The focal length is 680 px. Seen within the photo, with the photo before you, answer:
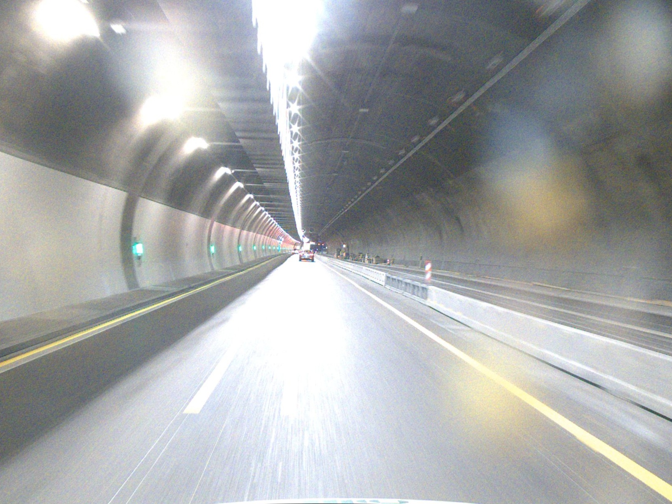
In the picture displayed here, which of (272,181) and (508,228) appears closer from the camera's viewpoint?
(508,228)

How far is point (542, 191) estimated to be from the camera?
29.7 m

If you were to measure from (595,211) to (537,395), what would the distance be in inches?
783

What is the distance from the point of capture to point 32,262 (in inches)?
560

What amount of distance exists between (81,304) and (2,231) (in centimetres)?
350

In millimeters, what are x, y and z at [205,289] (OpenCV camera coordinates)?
(-4831, 1311, 24884)

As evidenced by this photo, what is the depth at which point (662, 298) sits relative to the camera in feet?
65.9

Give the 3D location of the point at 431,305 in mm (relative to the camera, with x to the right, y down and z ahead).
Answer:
(2642, 1397, 18738)

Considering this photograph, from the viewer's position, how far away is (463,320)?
14611 millimetres

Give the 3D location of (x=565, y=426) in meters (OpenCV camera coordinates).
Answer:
(2.01, 1.46, 6.01)

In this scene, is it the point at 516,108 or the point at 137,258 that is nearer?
the point at 137,258

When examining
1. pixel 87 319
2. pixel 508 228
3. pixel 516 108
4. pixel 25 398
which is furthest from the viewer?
pixel 508 228

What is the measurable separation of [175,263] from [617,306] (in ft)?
61.4

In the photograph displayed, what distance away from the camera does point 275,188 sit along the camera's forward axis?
151 ft

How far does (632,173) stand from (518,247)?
13572 millimetres

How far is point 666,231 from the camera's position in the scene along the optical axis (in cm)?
2086

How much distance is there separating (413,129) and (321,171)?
2531cm

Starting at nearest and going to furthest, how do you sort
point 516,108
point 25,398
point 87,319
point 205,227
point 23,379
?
point 25,398, point 23,379, point 87,319, point 516,108, point 205,227

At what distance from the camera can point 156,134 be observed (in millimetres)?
20605

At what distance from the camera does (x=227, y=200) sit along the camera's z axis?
43403mm

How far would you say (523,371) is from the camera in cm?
870

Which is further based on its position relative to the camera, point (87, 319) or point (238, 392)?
point (87, 319)

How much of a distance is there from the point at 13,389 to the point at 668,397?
6.58 meters
